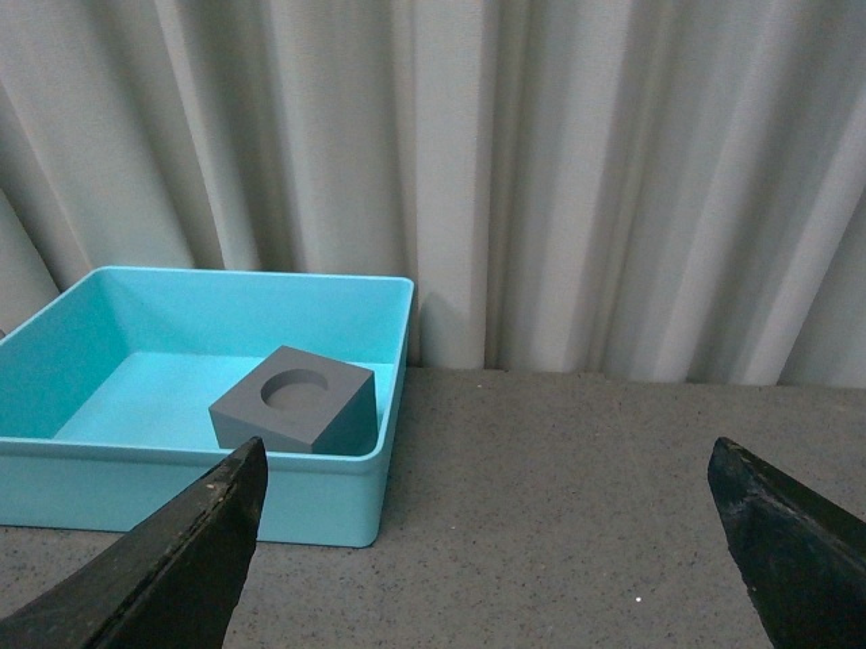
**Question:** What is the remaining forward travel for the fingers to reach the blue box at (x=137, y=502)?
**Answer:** 18.1 cm

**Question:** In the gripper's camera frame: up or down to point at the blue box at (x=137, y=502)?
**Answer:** Down

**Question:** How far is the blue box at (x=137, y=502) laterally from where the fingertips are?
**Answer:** Left 21.2 cm

